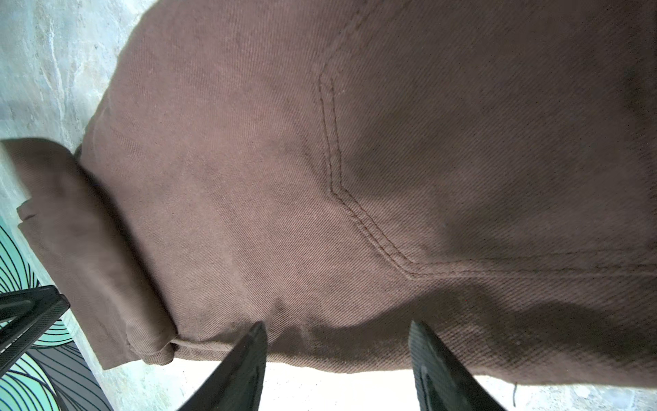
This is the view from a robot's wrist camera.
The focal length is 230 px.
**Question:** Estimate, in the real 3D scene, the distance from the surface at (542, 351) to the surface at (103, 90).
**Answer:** Just about 36.6 cm.

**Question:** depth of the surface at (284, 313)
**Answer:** Estimated at 17.4 cm.

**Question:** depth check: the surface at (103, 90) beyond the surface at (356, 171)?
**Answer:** yes

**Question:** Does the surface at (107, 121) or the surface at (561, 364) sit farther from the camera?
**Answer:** That's the surface at (107, 121).

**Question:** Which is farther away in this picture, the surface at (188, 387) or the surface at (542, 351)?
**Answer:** The surface at (188, 387) is further.

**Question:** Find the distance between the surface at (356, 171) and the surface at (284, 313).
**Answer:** It's about 11.8 cm.

